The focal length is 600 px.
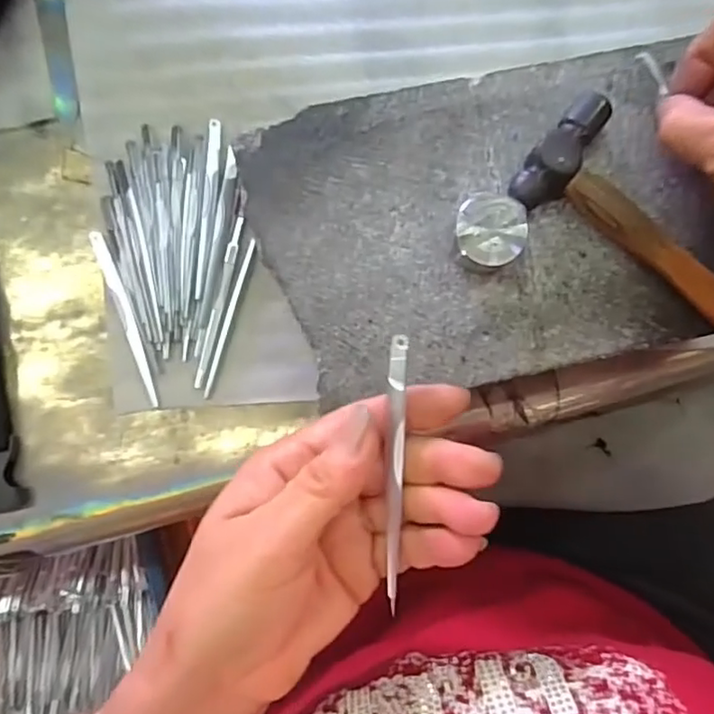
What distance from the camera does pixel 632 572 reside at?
17.57 inches

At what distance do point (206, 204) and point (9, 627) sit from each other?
0.506 m

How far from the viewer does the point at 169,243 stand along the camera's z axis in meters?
0.333

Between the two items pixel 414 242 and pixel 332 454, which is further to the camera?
pixel 414 242

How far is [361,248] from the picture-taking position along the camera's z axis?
0.968 feet

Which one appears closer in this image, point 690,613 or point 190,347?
point 190,347

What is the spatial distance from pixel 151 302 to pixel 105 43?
0.143 meters

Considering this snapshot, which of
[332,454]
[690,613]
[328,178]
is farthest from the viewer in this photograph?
[690,613]

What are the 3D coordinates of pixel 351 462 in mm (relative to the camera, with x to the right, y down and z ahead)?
(-2, 37, 212)

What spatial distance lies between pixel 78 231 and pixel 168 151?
0.068 meters

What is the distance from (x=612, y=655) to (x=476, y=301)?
0.166 m

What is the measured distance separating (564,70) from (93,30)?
25.2 cm

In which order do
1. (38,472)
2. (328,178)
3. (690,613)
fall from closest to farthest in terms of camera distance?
(328,178)
(38,472)
(690,613)

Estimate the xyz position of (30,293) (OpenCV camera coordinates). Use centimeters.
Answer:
(-18.6, -3.6, 34.2)

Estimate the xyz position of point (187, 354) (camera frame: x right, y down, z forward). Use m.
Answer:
(-0.096, -0.001, 0.341)

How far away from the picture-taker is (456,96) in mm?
299

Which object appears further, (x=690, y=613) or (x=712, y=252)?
(x=690, y=613)

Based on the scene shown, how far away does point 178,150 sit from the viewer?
1.111ft

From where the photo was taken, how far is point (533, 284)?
11.83 inches

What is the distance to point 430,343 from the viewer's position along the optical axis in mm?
297

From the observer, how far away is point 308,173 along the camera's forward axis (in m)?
0.294

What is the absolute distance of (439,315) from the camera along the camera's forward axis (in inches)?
11.70

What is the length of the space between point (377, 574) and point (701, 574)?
0.329 meters
